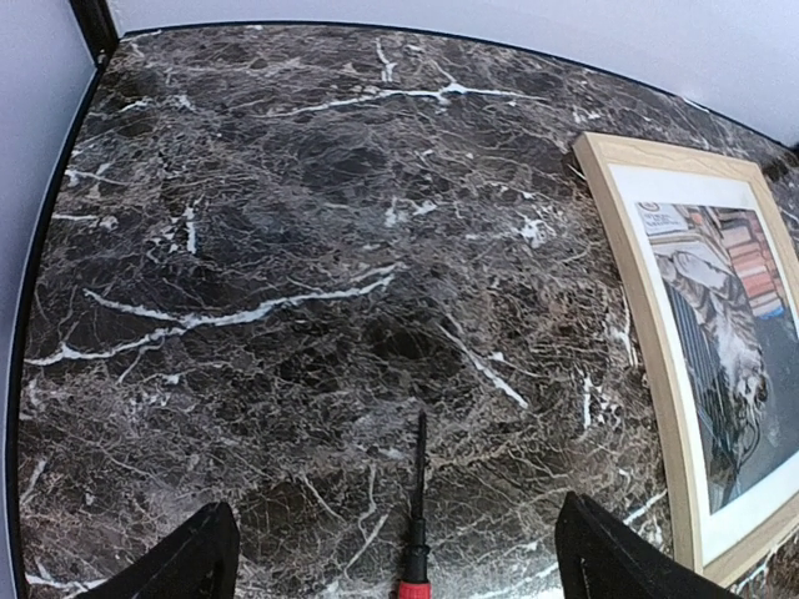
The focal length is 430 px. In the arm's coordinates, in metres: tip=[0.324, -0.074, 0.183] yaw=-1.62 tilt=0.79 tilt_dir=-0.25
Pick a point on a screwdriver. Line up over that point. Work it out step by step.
Screwdriver: pixel (415, 585)
Where the gripper would land: (343, 482)
Offset right in the image ≈ 0.041 m
Offset up in the image ≈ -0.066 m
Image right, in the arm's axes = (cos(yaw), sin(yaw)) = (cos(-1.62), sin(-1.62)) = (-0.049, -0.999)
Image up, in the arm's axes = (-sin(yaw), cos(yaw)) = (0.999, -0.049)
Move = offset right × image right + offset up × image up = 0.041 × (-0.049, -0.999) + (-0.066) × (0.999, -0.049) = (-0.068, -0.038) m
Target = tip + move = (0.324, -0.074) + (-0.068, -0.038) = (0.256, -0.112) m
Length of the move = √((-0.068)² + (-0.038)²) = 0.078 m
Lined up already (within 0.02 m)? 0.078 ≥ 0.02, so no
